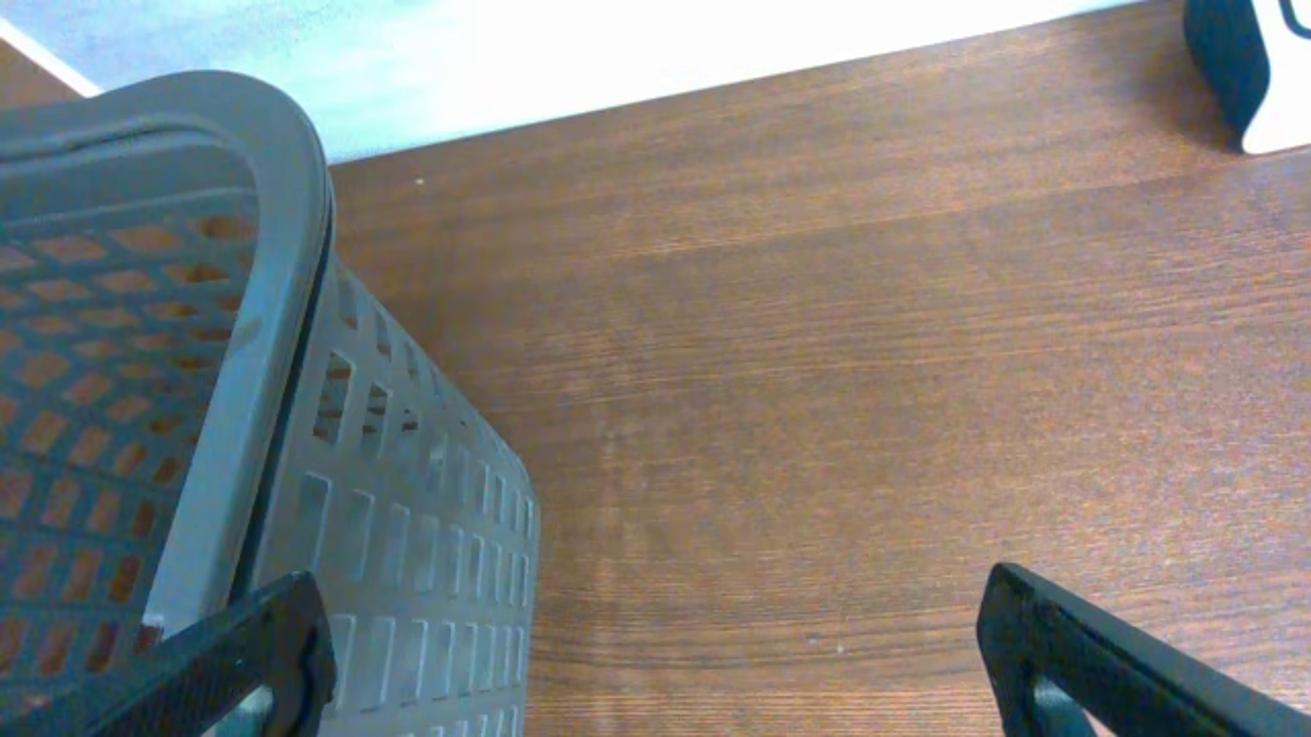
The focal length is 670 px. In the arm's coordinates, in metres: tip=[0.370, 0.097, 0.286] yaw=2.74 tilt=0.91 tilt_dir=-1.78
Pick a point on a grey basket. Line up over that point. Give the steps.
Grey basket: pixel (230, 406)
Spot straight below the gripper: (788, 655)
Error right in the image ≈ -0.100 m
Error up in the image ≈ 0.043 m
Image right, in the arm's axes = (cos(yaw), sin(yaw)) = (cos(2.74), sin(2.74)) = (-0.920, 0.391)
Image up, in the arm's axes = (-sin(yaw), cos(yaw)) = (-0.391, -0.920)
Move = error right × image right + error up × image up = -0.100 × (-0.920, 0.391) + 0.043 × (-0.391, -0.920) = (0.075, -0.079) m
Goal = tip + move = (0.370, 0.097) + (0.075, -0.079) = (0.445, 0.018) m
Length of the move = √(0.075² + (-0.079)²) = 0.109 m
Lined up already (within 0.02 m)? 0.109 ≥ 0.02, so no
